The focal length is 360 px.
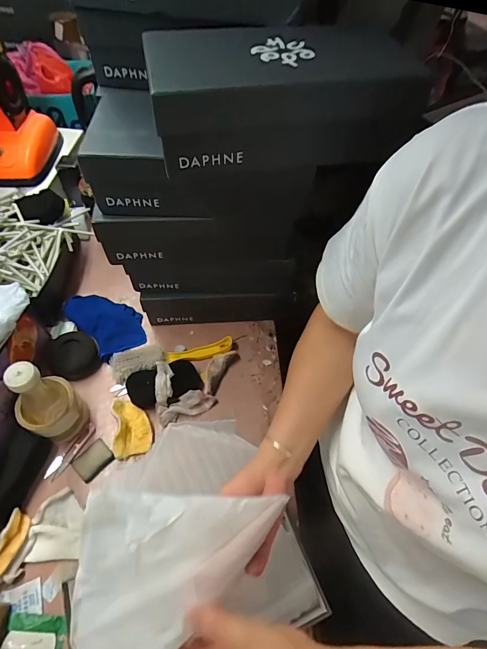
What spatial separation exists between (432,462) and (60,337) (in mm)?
641

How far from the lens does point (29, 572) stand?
509 mm

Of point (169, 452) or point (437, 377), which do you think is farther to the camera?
point (169, 452)

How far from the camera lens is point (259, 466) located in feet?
1.43

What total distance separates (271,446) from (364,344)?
0.662 ft

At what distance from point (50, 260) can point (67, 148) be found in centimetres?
32.3

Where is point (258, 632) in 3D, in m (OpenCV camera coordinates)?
(0.014, 0.281, 0.326)

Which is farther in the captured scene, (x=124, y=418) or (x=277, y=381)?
(x=277, y=381)

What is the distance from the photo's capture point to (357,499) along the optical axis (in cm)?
39.9

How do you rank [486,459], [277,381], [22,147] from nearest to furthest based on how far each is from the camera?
[486,459], [277,381], [22,147]

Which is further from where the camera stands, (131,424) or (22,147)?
(22,147)

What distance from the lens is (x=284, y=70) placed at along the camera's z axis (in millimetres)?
383

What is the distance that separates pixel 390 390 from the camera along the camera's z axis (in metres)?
0.28

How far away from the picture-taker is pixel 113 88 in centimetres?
53.0

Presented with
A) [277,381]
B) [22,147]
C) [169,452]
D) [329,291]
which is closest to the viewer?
[329,291]

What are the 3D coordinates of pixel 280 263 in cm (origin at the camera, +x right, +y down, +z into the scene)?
(6.3, -10.5, 61.1)

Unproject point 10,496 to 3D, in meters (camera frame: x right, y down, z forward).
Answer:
(-0.359, 0.264, 0.550)

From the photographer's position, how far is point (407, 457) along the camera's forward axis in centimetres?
28.8

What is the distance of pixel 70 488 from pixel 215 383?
11.32 inches

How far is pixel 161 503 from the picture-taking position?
1.233 ft

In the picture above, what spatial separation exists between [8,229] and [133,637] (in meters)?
0.71

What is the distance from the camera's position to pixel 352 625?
0.67 meters

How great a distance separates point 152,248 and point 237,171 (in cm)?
19.9
